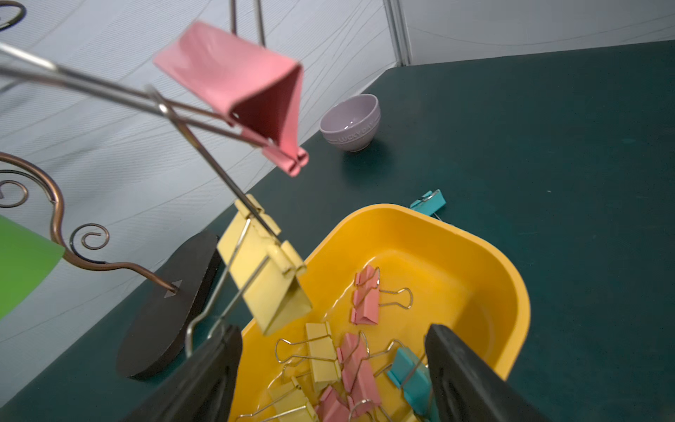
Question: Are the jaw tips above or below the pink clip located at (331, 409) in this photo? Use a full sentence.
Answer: In the photo, the jaw tips are above the pink clip located at (331, 409).

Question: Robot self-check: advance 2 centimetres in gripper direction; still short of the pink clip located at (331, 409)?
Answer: yes

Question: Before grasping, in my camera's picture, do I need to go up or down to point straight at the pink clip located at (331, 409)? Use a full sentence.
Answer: In this camera frame, the fingers aim at the pink clip located at (331, 409) once they move down.

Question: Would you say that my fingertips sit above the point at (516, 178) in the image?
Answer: No.

